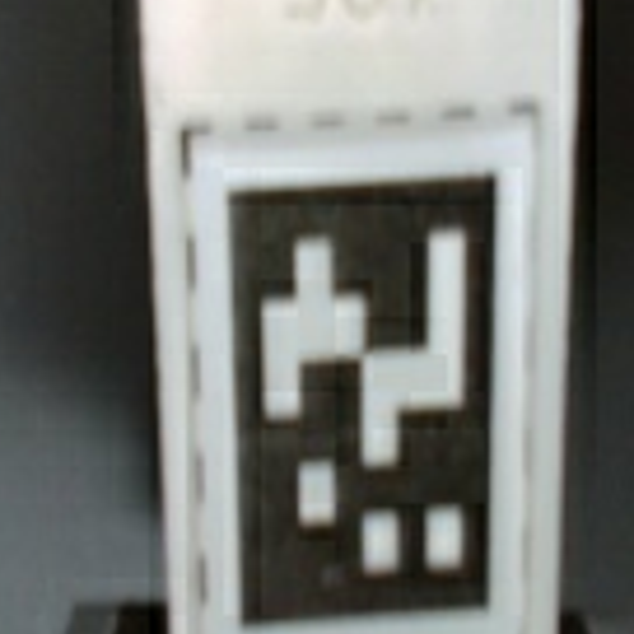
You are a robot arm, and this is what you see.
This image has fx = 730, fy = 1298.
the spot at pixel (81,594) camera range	10.1 cm.
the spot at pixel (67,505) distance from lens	9.9 cm.
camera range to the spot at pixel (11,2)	8.8 cm.
